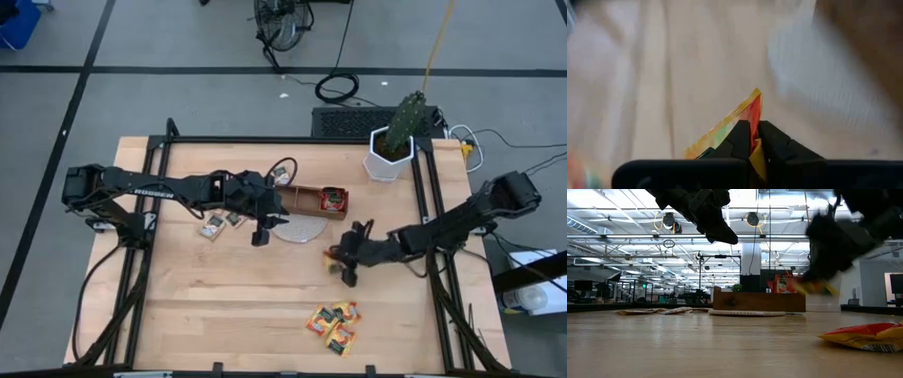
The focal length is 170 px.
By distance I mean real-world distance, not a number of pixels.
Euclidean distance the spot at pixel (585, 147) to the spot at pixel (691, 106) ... 131 millimetres
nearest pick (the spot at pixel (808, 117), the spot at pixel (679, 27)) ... the spot at pixel (808, 117)
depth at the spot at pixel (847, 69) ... 189 millimetres
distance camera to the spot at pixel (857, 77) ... 181 millimetres
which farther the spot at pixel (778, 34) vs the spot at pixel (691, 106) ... the spot at pixel (778, 34)
